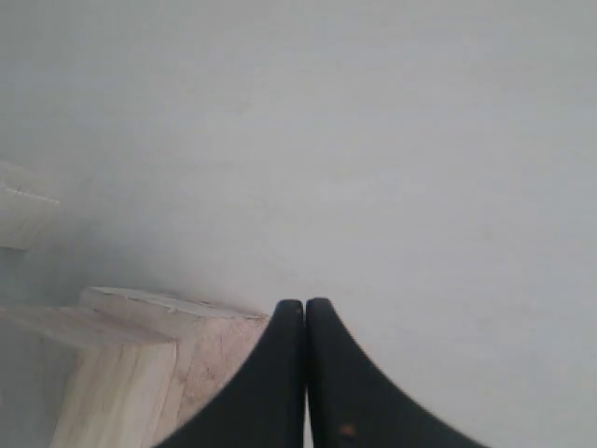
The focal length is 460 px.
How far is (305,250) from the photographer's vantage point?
297 millimetres

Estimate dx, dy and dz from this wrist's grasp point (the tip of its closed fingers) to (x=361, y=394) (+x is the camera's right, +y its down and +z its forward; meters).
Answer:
(0.009, -0.003, -0.046)

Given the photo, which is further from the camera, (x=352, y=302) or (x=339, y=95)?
(x=339, y=95)

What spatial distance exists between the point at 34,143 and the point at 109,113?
86mm

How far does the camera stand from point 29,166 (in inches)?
16.17

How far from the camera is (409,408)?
70 mm

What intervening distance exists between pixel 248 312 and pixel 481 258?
0.148 meters

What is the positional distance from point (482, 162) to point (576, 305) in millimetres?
88

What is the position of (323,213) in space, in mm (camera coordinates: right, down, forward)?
(17, 5, 297)

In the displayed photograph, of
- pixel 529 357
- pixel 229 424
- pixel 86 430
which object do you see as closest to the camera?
pixel 229 424

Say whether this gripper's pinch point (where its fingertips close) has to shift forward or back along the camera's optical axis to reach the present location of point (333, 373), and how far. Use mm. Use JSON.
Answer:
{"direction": "back", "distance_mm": 39}

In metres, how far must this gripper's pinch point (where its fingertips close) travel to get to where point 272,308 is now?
0.180

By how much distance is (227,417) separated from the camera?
2.69 inches

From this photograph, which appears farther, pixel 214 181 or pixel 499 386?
pixel 214 181

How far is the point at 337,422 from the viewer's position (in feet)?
0.217

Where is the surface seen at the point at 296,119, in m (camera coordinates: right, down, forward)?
(-0.001, -0.060, 0.318)

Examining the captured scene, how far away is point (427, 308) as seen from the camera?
0.262 meters

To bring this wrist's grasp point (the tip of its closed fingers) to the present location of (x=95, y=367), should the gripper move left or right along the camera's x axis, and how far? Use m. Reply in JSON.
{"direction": "left", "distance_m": 0.077}

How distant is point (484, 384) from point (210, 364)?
0.144m

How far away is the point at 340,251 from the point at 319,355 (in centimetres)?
20.1

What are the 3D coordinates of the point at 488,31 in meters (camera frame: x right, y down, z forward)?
(0.115, -0.105, 0.279)

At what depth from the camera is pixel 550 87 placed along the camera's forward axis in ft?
0.853

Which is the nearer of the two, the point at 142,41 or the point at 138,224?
the point at 138,224

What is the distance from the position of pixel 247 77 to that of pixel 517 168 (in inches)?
7.65

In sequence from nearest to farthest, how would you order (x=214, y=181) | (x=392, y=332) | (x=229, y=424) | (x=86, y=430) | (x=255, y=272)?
1. (x=229, y=424)
2. (x=86, y=430)
3. (x=392, y=332)
4. (x=255, y=272)
5. (x=214, y=181)

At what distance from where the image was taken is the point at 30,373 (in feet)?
0.568

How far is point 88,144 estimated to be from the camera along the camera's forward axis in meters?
0.390
